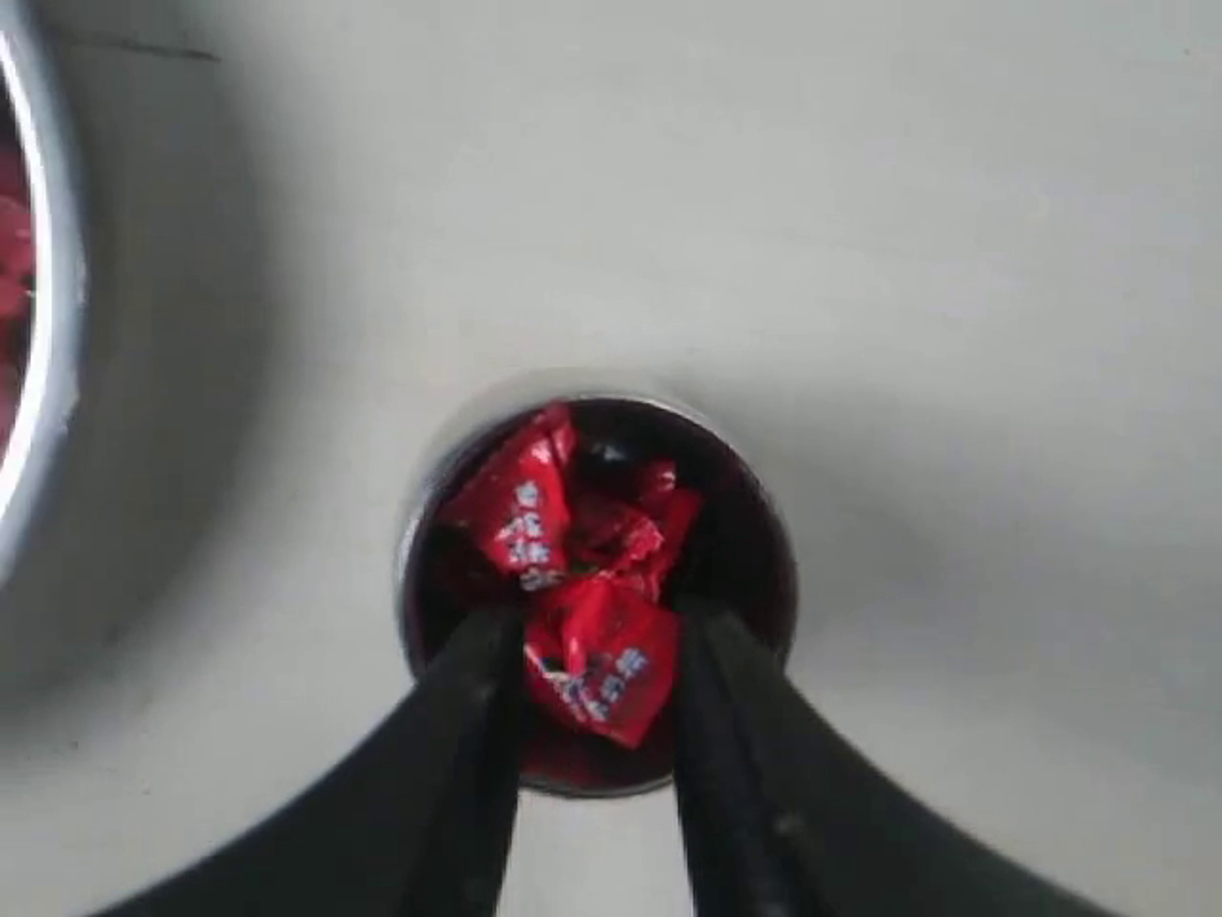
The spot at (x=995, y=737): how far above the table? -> It's 0.000 m up.
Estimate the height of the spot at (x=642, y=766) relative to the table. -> It's 0.074 m up.
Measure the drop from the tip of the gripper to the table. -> The tips are 0.110 m up.
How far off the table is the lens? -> The camera is at 0.226 m.
